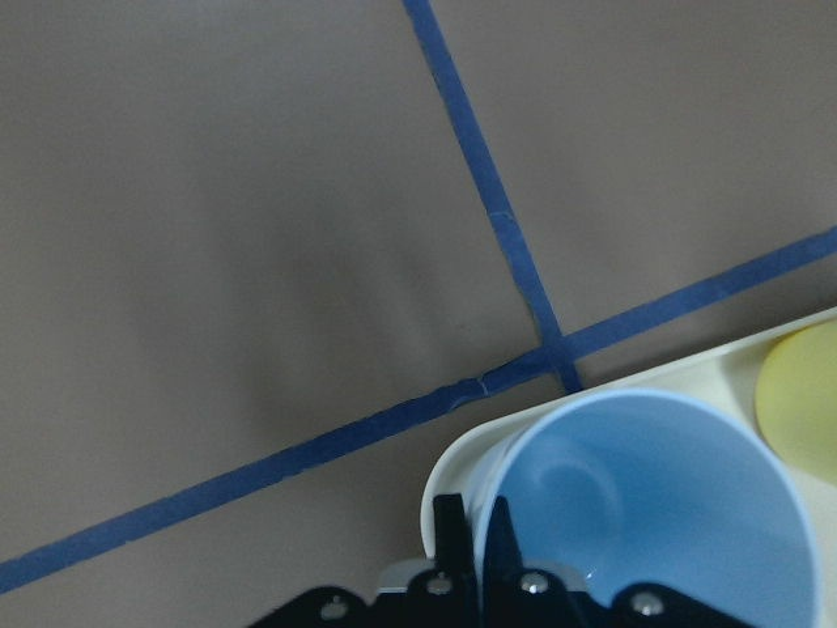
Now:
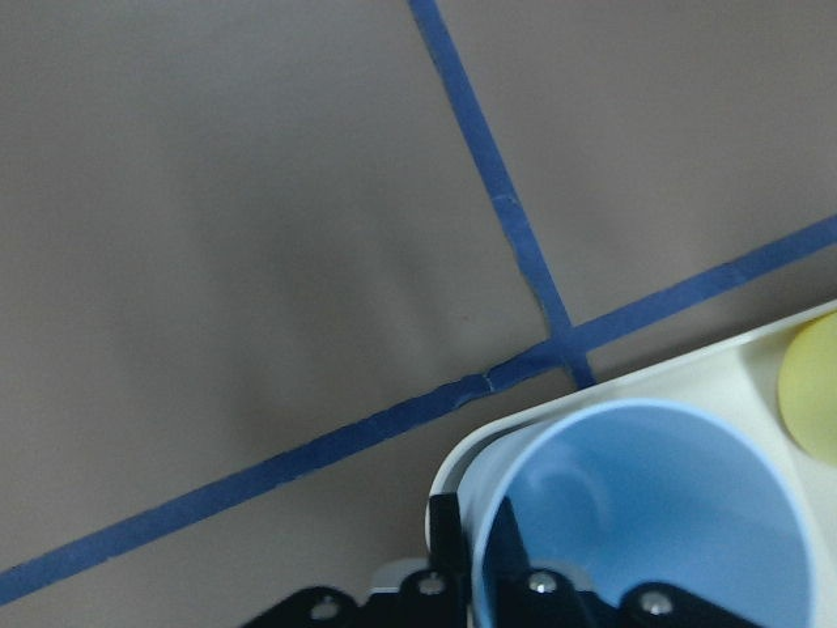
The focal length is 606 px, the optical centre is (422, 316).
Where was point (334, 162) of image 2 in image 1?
[342, 178]
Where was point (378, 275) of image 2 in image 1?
[381, 284]
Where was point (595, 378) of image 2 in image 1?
[584, 385]
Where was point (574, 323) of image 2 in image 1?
[564, 332]
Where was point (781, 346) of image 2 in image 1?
[758, 358]
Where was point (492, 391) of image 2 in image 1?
[486, 395]
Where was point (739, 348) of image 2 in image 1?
[720, 359]
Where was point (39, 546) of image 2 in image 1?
[63, 529]
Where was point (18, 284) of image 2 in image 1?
[49, 287]
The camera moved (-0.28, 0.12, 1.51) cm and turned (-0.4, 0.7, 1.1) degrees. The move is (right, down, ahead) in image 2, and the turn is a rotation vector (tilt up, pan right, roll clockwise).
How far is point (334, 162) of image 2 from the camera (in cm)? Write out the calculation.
Match in image 1: (342, 178)
Lens distortion: small
Corrected for the turn = (342, 178) rotated by (0.4, -0.7, -1.1) degrees = (332, 175)
Parallax in y = 175 − 162 = 13 px
Pixels from centre = 175 − 316 = -141 px
Depth = (focal length × move down − pixels from centre × move ahead) ÷ parallax = (606 × 0.12 − (-141) × 1.51) ÷ 13 = (72.72 − (-212.91)) ÷ 13 = 285.63 ÷ 13 = 22.0 cm
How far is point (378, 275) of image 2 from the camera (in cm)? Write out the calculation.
Match in image 1: (381, 284)
Lens distortion: small
Corrected for the turn = (381, 284) rotated by (0.4, -0.7, -1.1) degrees = (373, 281)
Parallax in y = 281 − 275 = 6 px, too small to triangulate
Depth ≈ 21.4 cm
